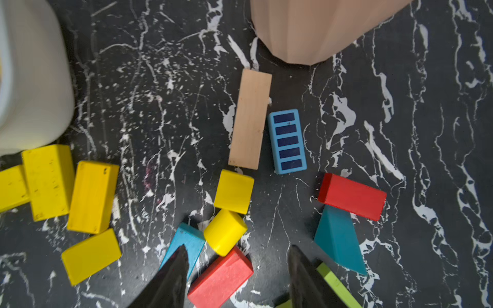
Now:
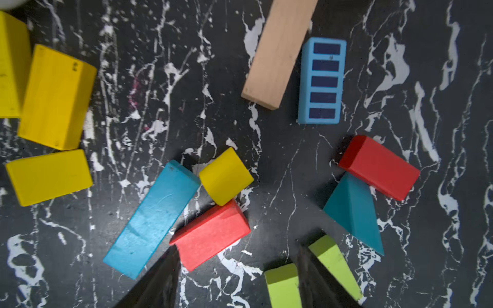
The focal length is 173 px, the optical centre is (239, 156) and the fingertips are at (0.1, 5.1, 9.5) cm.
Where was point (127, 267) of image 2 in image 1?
out of view
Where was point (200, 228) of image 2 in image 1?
[211, 277]
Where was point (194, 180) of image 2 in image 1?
[200, 237]
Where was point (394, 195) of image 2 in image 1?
[370, 217]
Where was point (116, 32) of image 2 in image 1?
[130, 138]
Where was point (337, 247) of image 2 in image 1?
[332, 273]
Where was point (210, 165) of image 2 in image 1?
[211, 224]
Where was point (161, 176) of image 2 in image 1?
[174, 239]
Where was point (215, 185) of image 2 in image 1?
[216, 240]
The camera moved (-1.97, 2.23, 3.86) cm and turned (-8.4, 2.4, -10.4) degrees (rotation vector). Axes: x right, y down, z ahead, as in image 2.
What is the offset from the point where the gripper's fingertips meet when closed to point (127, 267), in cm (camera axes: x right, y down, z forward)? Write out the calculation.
Match in image 1: out of view, so can't triangulate
Depth by eye ≈ 13.5 cm
Right of the camera ≈ -8.7 cm
Down from the camera ≈ 8.1 cm
Offset = (right, down, depth) - fingertips = (-8.7, 8.1, 13.5) - (0.1, 5.1, 9.5) = (-8.8, 3.0, 4.0) cm
Would the fingertips close on that exact spot? no
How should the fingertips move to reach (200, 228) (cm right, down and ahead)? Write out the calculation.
Match in image 1: (211, 277)
Lens distortion: small, but non-square pixels can throw off triangulation
Depth by eye ≈ 13.7 cm
Right of the camera ≈ -3.1 cm
Down from the camera ≈ 5.3 cm
Offset = (right, down, depth) - fingertips = (-3.1, 5.3, 13.7) - (0.1, 5.1, 9.5) = (-3.2, 0.2, 4.2) cm
Would the fingertips close on that exact spot? no
